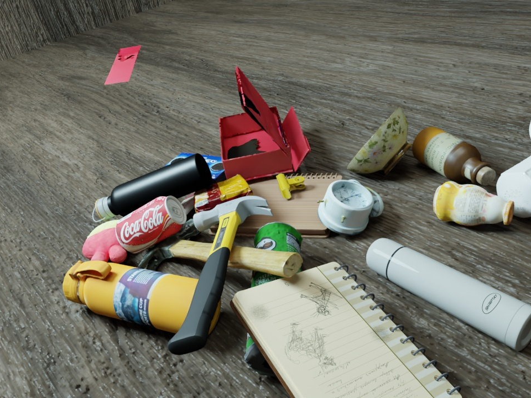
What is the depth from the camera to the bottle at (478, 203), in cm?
75.4
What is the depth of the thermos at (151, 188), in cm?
90.3
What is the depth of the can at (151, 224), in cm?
82.3
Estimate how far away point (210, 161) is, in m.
1.030
